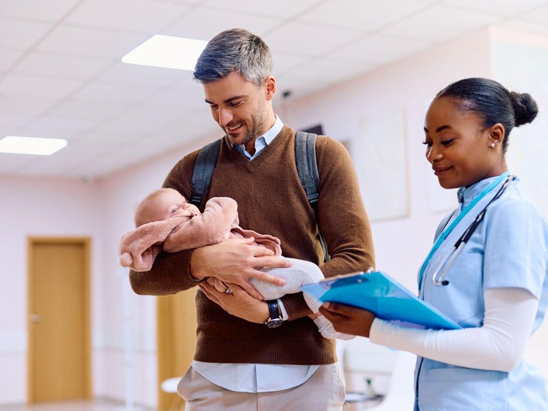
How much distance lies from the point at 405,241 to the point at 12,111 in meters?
3.57

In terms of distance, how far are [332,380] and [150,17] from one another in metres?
3.20

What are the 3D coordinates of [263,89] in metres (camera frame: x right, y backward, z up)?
(-0.02, -1.78, 0.28)

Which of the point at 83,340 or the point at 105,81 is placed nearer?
the point at 105,81

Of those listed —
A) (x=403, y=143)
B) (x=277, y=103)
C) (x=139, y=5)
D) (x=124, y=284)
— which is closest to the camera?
(x=139, y=5)

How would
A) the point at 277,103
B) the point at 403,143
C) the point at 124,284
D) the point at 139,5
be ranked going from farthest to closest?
the point at 124,284
the point at 277,103
the point at 403,143
the point at 139,5

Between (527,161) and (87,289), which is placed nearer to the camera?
(527,161)

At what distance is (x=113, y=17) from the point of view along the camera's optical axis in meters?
4.36

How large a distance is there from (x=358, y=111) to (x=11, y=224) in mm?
5637

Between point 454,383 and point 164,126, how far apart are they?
6.12 m

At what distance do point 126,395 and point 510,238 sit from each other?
8297 millimetres

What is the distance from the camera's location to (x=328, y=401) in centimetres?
171

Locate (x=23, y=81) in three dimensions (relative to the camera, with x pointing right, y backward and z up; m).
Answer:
(-1.90, -5.56, 0.94)

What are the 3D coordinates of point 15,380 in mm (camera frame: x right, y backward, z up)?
(-3274, -9313, -2221)

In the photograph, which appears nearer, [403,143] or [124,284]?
[403,143]

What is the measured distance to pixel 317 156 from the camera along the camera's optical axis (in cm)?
177

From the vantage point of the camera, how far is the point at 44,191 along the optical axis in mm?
9823

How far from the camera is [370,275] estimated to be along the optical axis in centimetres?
126

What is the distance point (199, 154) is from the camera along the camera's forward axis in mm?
1923

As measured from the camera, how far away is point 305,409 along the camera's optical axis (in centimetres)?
170

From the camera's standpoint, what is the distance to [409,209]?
17.3 ft

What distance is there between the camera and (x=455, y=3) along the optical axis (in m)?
4.32

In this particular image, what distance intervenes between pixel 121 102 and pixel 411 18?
2.78 meters
